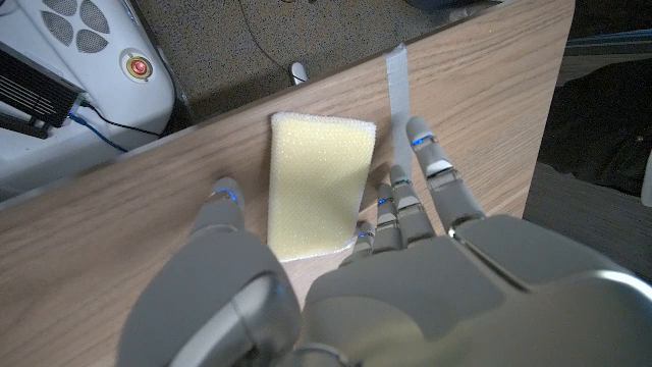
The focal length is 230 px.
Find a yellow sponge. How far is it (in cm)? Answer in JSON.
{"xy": [322, 146], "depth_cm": 15.4}
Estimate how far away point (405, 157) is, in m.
0.21
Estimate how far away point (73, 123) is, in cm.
50.8
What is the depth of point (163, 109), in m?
0.57
